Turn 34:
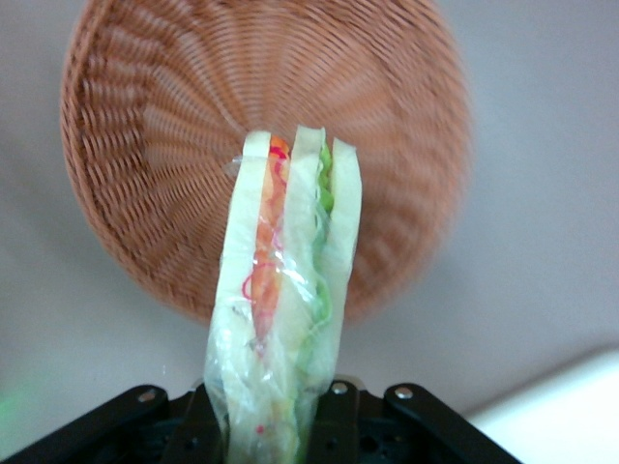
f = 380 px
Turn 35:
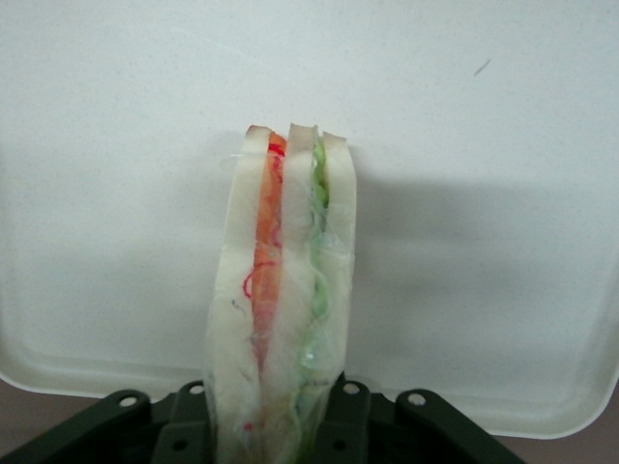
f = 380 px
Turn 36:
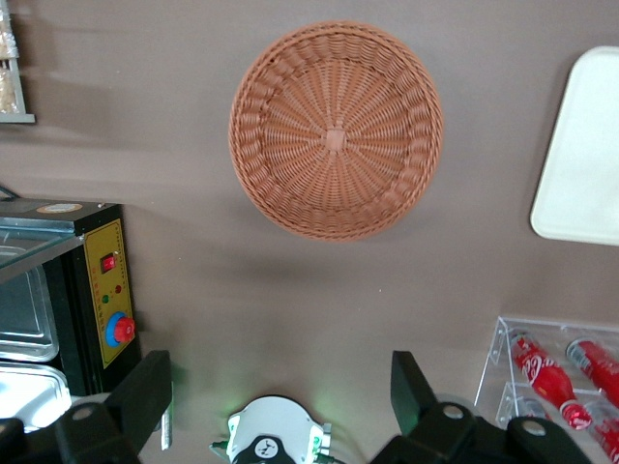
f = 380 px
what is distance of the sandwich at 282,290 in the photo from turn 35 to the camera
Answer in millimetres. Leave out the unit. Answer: 120
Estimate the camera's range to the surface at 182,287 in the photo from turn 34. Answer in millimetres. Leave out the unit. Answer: 311
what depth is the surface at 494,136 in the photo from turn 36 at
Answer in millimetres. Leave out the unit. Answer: 544
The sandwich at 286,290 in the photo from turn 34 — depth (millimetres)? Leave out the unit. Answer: 109
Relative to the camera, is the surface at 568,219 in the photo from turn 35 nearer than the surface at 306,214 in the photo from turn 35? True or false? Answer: False.
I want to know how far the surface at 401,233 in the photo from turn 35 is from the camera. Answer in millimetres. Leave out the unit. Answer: 204
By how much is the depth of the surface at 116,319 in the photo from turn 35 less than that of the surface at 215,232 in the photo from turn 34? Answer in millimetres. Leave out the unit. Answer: 100
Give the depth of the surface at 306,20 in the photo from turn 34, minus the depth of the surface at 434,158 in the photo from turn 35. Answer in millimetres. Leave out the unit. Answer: 77
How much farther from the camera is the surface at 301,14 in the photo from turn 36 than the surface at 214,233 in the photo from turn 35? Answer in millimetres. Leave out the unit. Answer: 313
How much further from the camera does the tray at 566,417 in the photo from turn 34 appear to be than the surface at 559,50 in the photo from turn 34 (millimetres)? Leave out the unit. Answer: 71
